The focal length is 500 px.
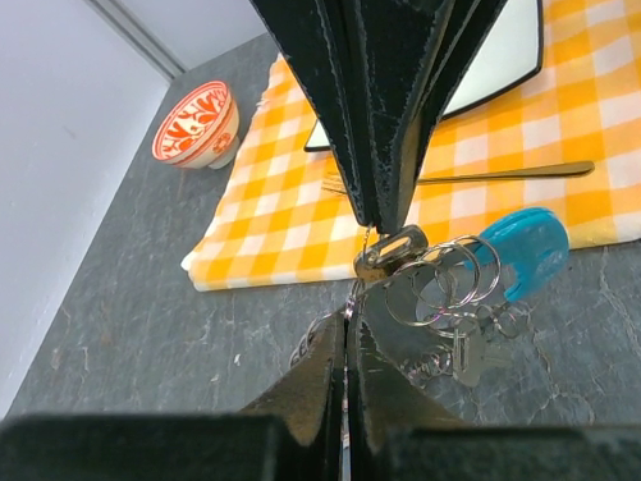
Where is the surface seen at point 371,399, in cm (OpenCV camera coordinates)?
(0.9, 2.8, 8.5)

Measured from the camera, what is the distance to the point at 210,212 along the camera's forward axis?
55.9cm

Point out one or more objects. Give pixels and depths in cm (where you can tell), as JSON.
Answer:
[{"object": "red-and-white bowl", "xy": [197, 120]}, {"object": "keyring", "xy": [439, 284]}, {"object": "fork", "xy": [500, 174], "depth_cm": 34.8}, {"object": "white plate", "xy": [520, 32], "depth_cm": 39.5}, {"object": "cyan strap", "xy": [527, 247]}, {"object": "silver key", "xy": [467, 360]}]

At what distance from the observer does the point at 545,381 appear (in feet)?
0.863

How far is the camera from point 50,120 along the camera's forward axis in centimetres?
71.9

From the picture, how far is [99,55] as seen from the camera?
79.5cm

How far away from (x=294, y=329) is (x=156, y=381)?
0.155m

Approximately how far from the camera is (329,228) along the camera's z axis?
422 mm

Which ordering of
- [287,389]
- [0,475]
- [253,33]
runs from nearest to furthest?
[0,475] < [287,389] < [253,33]

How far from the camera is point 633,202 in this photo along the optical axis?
27.7 centimetres

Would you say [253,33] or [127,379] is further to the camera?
[253,33]

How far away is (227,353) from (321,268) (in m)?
0.111

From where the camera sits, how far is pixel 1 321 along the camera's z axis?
626 millimetres

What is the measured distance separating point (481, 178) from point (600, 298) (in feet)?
0.408

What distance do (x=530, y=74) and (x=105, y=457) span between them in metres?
0.385

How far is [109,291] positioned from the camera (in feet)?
1.960

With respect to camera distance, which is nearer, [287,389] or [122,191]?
[287,389]

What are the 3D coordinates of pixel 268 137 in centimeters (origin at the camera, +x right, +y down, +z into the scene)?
(-5.7, -11.3, 56.3)
